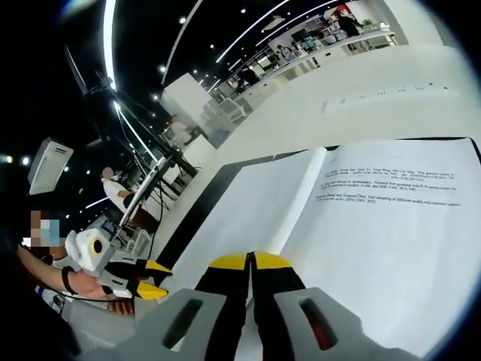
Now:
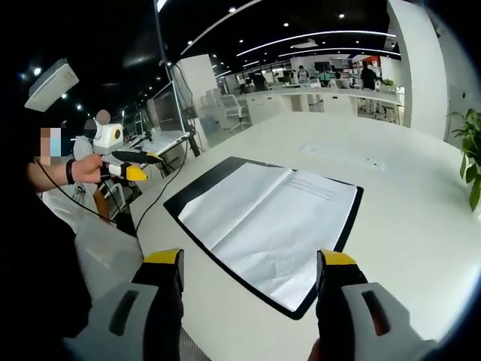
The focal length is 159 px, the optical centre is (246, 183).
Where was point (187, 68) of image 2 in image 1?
[173, 93]
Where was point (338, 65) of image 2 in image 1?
[314, 26]
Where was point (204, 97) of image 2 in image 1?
[203, 113]
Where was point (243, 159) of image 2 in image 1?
[238, 164]
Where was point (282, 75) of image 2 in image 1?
[269, 62]
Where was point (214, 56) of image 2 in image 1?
[195, 71]
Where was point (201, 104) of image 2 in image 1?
[203, 120]
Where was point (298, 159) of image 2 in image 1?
[327, 126]
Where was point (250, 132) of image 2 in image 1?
[247, 124]
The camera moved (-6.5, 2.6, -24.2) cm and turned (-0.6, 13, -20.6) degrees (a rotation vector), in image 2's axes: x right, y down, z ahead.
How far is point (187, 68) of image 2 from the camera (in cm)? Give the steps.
Same point in image 1: (173, 93)
Lens distortion: too large to triangulate
Depth: about 338.0 cm
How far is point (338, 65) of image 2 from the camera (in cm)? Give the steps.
Same point in image 1: (314, 26)
Lens distortion: too large to triangulate
Depth: about 304.4 cm
